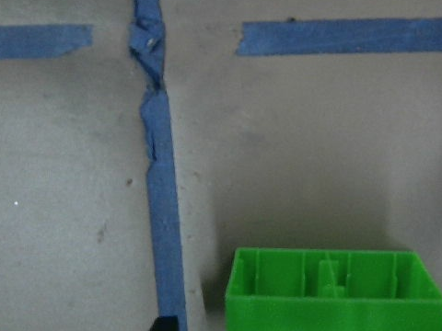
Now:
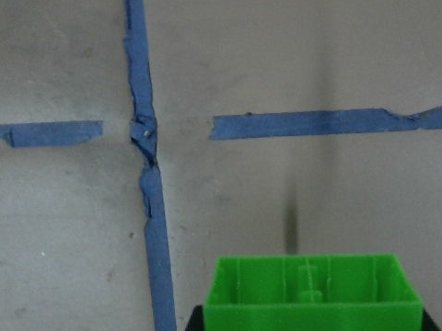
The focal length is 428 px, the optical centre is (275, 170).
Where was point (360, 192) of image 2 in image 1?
[436, 135]
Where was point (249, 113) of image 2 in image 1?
[291, 19]
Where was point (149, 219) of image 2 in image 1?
[153, 162]
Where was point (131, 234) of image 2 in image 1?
[128, 182]
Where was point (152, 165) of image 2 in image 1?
[158, 88]
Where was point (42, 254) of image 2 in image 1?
[15, 203]
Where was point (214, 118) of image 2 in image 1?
[243, 24]
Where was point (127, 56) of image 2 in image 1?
out of view
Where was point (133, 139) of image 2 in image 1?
[132, 51]
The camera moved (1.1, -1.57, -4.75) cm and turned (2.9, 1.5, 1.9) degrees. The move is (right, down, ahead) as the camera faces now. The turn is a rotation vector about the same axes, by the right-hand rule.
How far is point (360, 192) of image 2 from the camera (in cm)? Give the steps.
Match in image 1: (436, 135)
Lens distortion: small
Corrected for the turn = (436, 135) rotated by (-2.9, -1.5, -1.9) degrees = (422, 152)
Parallax in x = 422 − 360 = 62 px
Pixels from centre = 422 − 275 = 147 px
Depth = (focal length × move right − pixels from centre × move ahead) / parallax = (428 × 1.1 − 147 × (-4.75)) / 62 = (470.8 − (-698.25)) / 62 = 1169.05 / 62 = 18.9 cm
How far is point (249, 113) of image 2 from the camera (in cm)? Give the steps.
Match in image 1: (291, 19)
Lens distortion: small
Corrected for the turn = (291, 19) rotated by (-2.9, -1.5, -1.9) degrees = (275, 43)
Parallax in y = 43 − 113 = -70 px
Pixels from centre = 43 − 170 = -127 px
Depth = (focal length × move down − pixels from centre × move ahead) / parallax = (428 × (-1.57) − (-127) × (-4.75)) / (-70) = (-671.96 − 603.25) / (-70) = -1275.21 / (-70) = 18.2 cm
